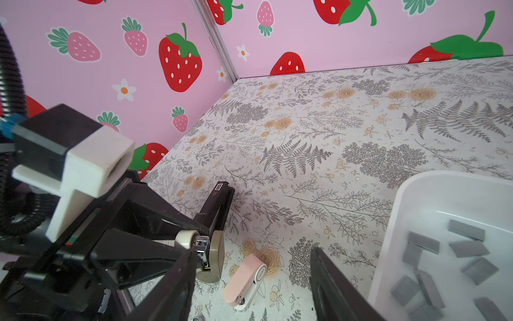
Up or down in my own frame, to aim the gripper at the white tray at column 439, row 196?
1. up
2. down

2.

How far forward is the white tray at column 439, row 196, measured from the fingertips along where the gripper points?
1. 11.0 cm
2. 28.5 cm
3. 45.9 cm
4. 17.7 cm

1.

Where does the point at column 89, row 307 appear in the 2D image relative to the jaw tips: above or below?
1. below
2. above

1.

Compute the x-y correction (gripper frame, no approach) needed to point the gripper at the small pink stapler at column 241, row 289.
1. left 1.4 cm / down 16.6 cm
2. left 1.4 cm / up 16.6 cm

1.

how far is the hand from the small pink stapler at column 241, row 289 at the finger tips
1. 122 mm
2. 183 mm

2.

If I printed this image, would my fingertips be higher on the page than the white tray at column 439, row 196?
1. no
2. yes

1.

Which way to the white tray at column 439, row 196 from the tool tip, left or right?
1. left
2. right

2.

